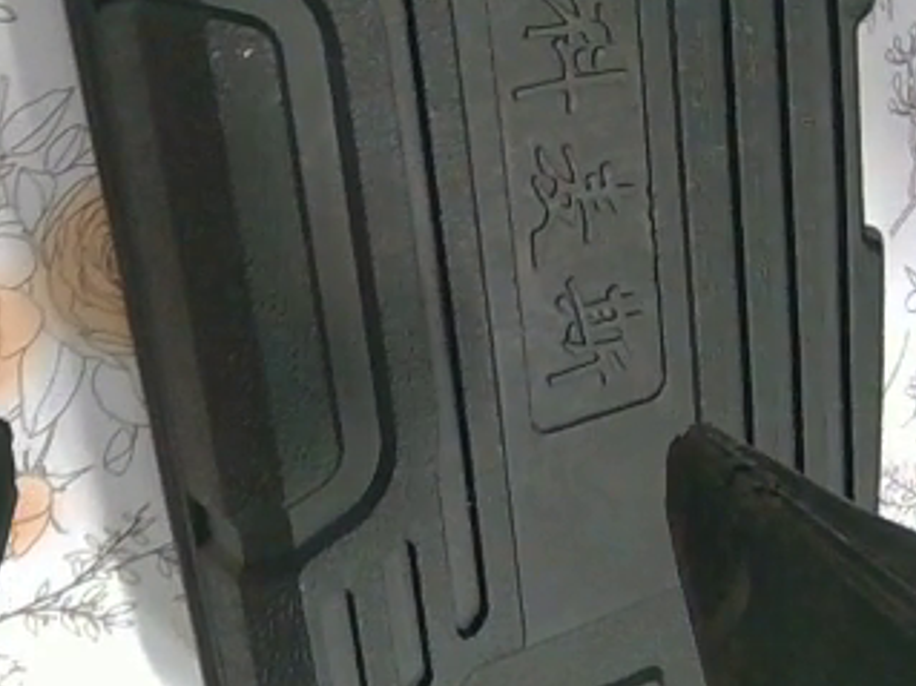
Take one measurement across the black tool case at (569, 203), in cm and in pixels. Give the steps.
Physical size: about 13.8 cm
Opposite edges: (119, 251), (856, 174)
Size in pixels = sqrt((856 - 119)^2 + (251 - 174)^2) = 741 px
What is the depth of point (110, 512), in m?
0.233
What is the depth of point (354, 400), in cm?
17.6
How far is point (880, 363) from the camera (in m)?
0.226
